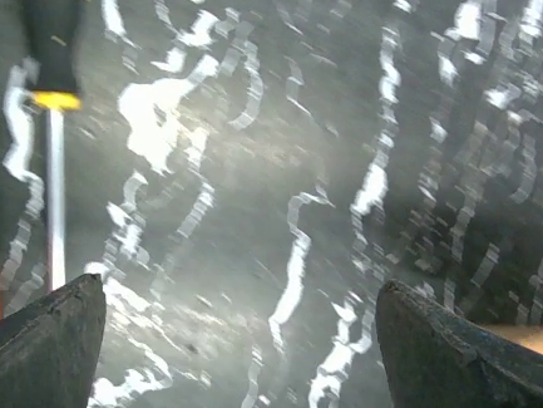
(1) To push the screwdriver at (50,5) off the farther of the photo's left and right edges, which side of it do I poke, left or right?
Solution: left
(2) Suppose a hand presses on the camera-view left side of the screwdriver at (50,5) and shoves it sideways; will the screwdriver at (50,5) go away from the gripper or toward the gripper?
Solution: toward the gripper
